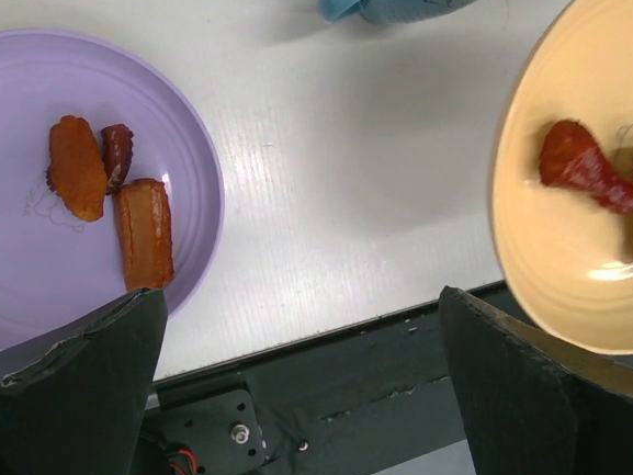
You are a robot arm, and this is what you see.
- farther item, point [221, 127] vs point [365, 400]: point [365, 400]
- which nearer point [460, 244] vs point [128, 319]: point [128, 319]
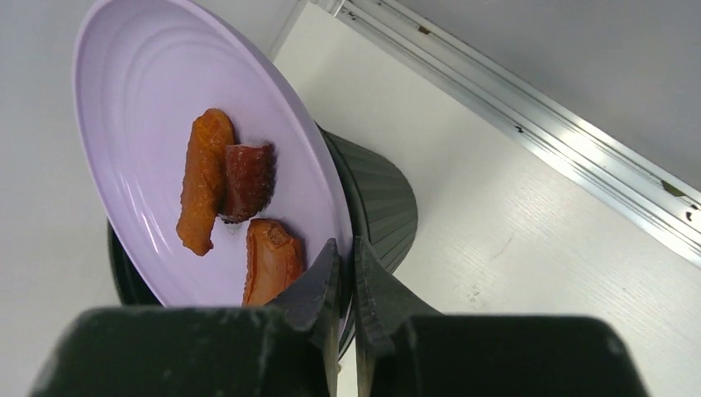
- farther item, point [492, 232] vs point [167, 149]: point [492, 232]
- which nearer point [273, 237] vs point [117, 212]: point [273, 237]
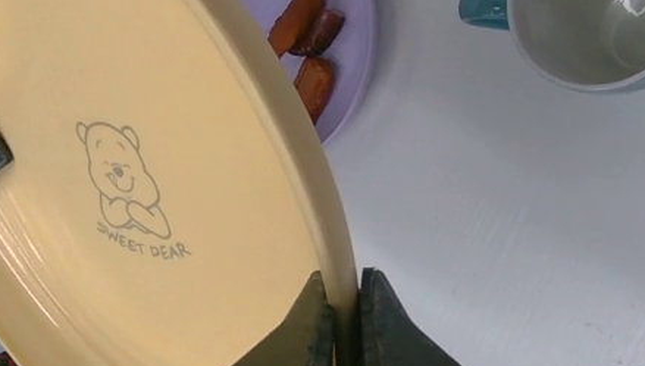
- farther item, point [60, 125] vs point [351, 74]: point [351, 74]
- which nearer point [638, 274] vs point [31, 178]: point [31, 178]
